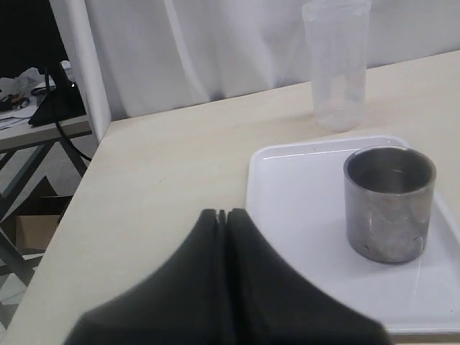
Physically, the steel cup is about ten centimetres in length.
The actual distance between the white tray at [294, 193] and the white post at [83, 64] is close to forty-two centimetres.
Of the white tray and the white post, nearest the camera position is the white tray.
Relative to the camera, the steel cup sits at a depth of twenty-eight centimetres.
